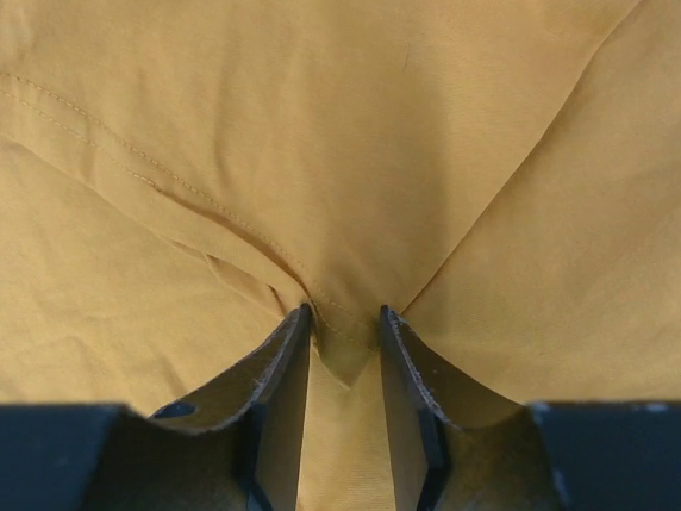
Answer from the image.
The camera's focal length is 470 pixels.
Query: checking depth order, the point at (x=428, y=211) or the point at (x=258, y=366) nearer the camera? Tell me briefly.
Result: Closer: the point at (x=258, y=366)
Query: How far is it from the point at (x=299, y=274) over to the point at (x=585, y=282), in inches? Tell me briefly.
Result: roughly 3.6 inches
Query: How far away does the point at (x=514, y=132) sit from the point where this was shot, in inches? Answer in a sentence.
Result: I'd say 5.6 inches.
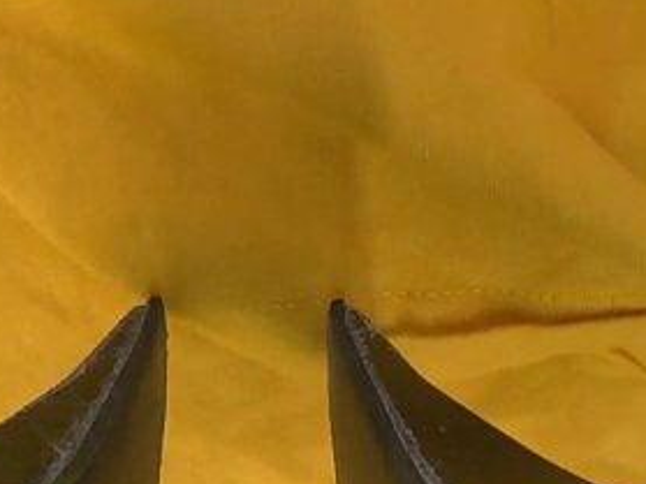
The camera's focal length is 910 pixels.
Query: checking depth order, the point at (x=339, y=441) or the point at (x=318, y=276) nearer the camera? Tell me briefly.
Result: Closer: the point at (x=339, y=441)
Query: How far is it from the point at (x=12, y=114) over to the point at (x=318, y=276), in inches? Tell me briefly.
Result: roughly 2.4 inches
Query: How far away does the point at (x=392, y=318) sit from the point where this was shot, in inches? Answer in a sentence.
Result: I'd say 6.6 inches.
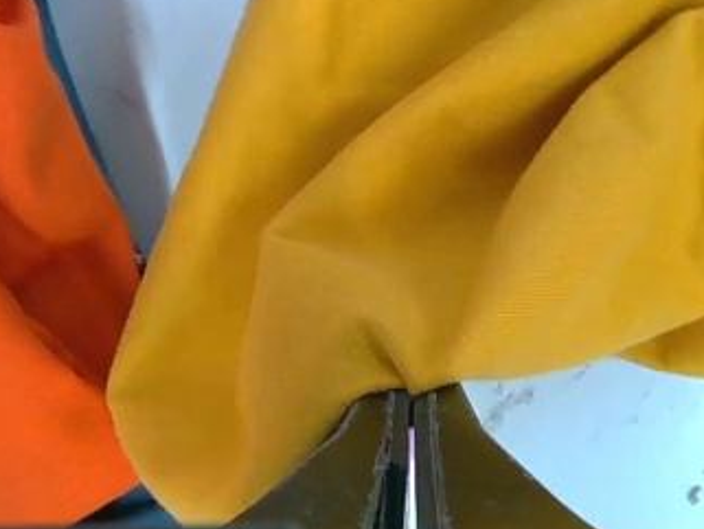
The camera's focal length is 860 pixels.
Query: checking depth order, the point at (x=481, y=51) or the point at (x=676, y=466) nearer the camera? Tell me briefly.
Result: Closer: the point at (x=481, y=51)
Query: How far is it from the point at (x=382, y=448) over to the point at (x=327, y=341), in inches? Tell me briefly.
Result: roughly 1.9 inches
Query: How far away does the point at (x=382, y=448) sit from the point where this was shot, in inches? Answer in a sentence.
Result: I'd say 4.0 inches.
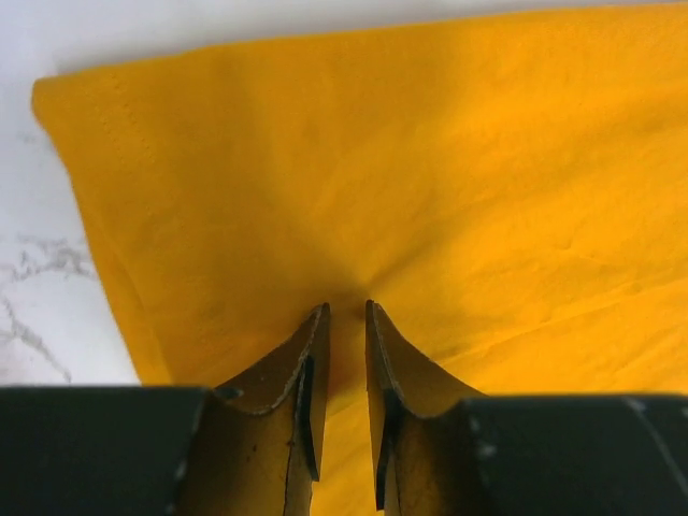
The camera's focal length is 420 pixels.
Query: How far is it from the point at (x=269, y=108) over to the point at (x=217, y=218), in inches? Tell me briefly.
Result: roughly 1.5 inches
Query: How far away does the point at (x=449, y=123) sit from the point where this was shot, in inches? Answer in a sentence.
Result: I'd say 5.3 inches.
